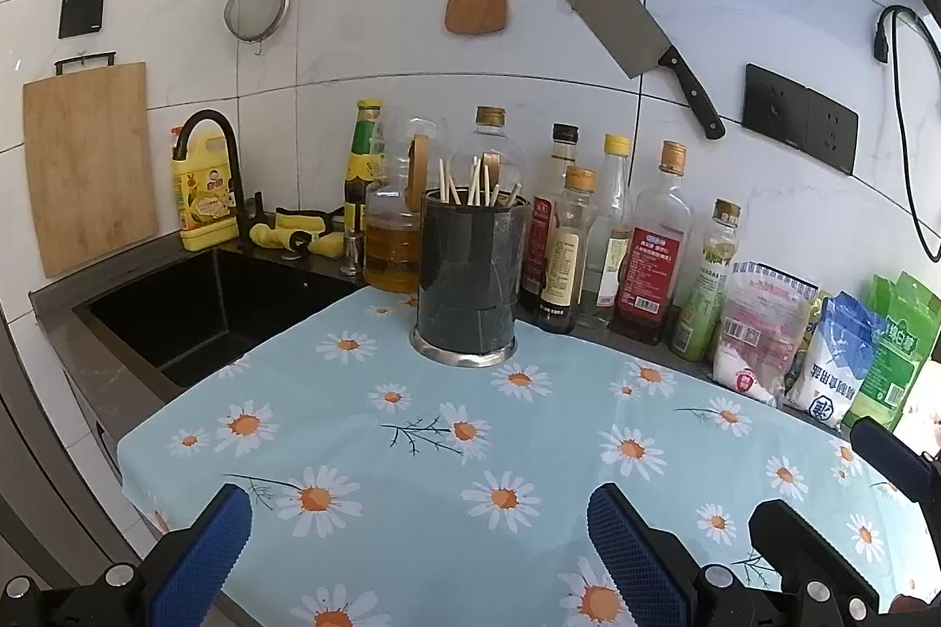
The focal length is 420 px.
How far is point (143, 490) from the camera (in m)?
0.282
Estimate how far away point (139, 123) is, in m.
0.549
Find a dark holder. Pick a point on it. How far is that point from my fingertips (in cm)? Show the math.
Where the fingertips would meet: pixel (416, 479), depth: about 13.1 cm
Dark holder: pixel (473, 248), depth: about 36.5 cm
Ahead = object depth - fingertip depth = 36.5 - 13.1 = 23.4 cm
Right of the fingertips: about 5.0 cm
Down from the fingertips: about -14.4 cm
Straight-line distance = sqrt(ahead^2 + right^2 + down^2) = sqrt(23.4^2 + 5.0^2 + (-14.4)^2) = 27.9 cm
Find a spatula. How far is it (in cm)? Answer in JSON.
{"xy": [473, 12], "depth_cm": 42.3}
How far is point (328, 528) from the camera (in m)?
0.259
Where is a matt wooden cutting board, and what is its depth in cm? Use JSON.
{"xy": [99, 162], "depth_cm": 51.5}
